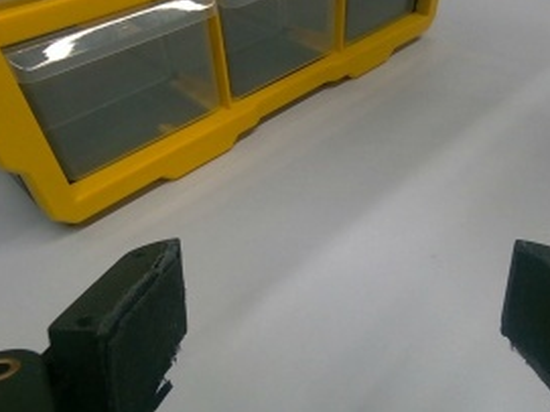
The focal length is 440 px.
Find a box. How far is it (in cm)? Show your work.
Location: (116, 80)
Edges: (36, 115), (212, 61)
Apparent span = sqrt((212 - 36)^2 + (115 - 61)^2) = 184 px
Physical span ≈ 11.1 cm
Distance from the camera = focal length * physical span / apparent span = 440 * 11.1 / 184 = 26.5 cm
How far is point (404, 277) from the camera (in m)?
0.25
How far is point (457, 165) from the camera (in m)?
0.31
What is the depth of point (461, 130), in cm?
34.2
